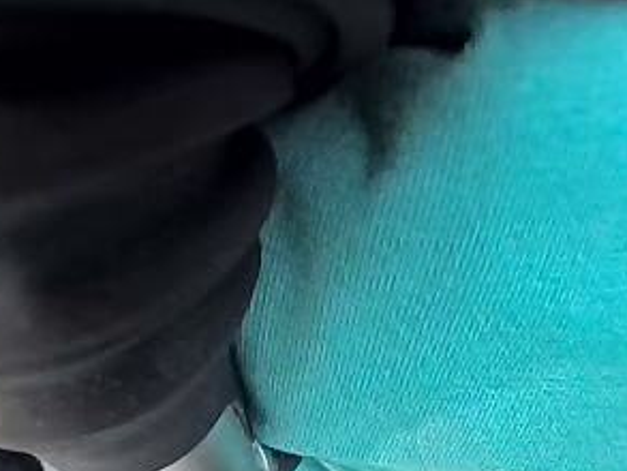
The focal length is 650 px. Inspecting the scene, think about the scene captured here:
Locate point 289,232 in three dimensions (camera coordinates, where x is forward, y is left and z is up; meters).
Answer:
(0.074, 0.002, 0.000)

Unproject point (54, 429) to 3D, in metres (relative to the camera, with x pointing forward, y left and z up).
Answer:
(0.072, 0.029, -0.022)

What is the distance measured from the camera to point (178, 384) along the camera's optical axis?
0.07m

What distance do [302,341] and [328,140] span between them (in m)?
0.02

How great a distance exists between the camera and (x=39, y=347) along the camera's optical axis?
0.207 ft

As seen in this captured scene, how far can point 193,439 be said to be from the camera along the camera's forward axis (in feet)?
0.25

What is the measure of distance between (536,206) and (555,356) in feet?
0.05

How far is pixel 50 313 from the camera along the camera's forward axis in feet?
0.20

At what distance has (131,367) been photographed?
2.73 inches

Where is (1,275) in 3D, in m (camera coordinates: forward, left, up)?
(0.058, 0.028, -0.004)

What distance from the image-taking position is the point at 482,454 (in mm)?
76

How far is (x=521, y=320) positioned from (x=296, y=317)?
2.5 cm

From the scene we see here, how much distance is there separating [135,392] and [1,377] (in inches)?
0.54

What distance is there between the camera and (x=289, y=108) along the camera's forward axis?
76 mm

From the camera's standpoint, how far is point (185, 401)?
7.3 cm

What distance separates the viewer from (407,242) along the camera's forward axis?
7.0cm

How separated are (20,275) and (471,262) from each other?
0.145 feet
